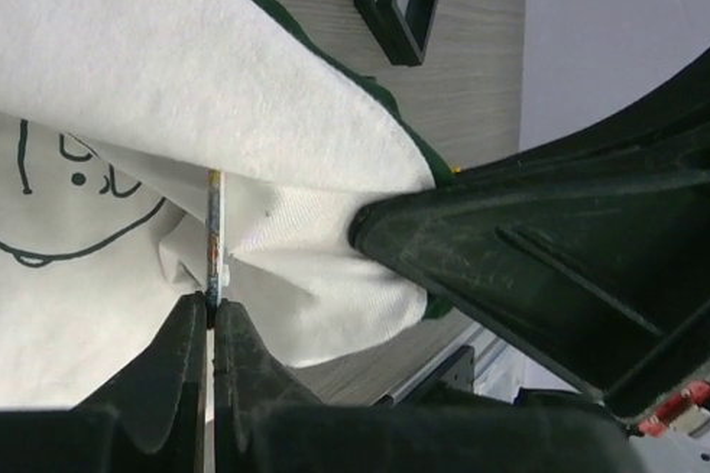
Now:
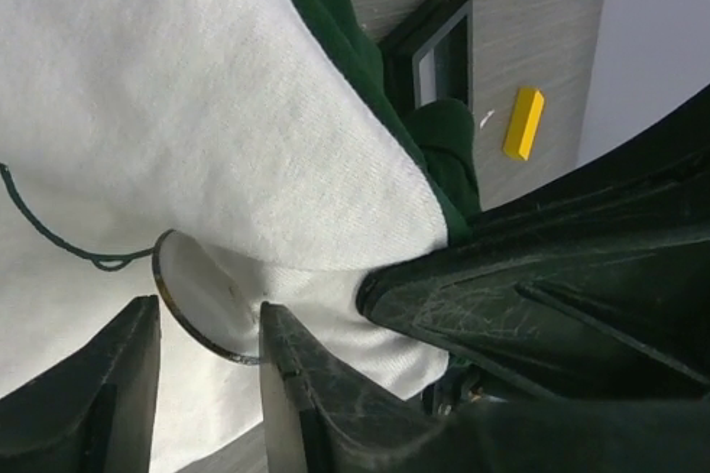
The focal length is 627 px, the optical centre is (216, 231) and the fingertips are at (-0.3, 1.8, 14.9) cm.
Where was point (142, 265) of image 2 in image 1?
[60, 266]
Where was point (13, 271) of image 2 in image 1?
out of view
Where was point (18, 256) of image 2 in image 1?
out of view
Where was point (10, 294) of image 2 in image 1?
out of view
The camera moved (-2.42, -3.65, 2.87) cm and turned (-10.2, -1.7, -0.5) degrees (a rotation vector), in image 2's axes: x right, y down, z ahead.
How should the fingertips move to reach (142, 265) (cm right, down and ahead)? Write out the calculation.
Same point in image 1: (60, 266)
Lens distortion: small
With the camera's turn undone = (60, 266) rotated by (10.2, 1.7, 0.5) degrees = (79, 153)
Shift in y = 153 − 265 = -112 px
Pixels from centre = 153 − 231 = -78 px
Depth = (focal length × move down − pixels from centre × move ahead) ÷ shift = (627 × (-3.65) − (-78) × 2.87) ÷ (-112) = (-2288.55 − (-223.86)) ÷ (-112) = -2064.69 ÷ (-112) = 18.4 cm
Right of the camera = (x − centre x) × depth ÷ focal length = (142 − 216) × 18.4 ÷ 627 = -2.2 cm
Down from the camera = (y − centre y) × depth ÷ focal length = (265 − 231) × 18.4 ÷ 627 = 1.0 cm
Offset = (right, down, depth) − fingertips = (-2.2, 1.0, 18.4) − (-0.3, 1.8, 14.9) = (-1.9, -0.8, 3.5) cm
Would the fingertips close on that exact spot? no
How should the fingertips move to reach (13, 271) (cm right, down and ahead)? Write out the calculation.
Same point in image 1: out of view, so can't triangulate
Depth ≈ 15.7 cm
Right of the camera = (x − centre x) × depth ÷ focal length = (13 − 216) × 15.7 ÷ 627 = -5.1 cm
Down from the camera = (y − centre y) × depth ÷ focal length = (271 − 231) × 15.7 ÷ 627 = 1.0 cm
Offset = (right, down, depth) − fingertips = (-5.1, 1.0, 15.7) − (-0.3, 1.8, 14.9) = (-4.8, -0.8, 0.8) cm
Would the fingertips close on that exact spot? maybe
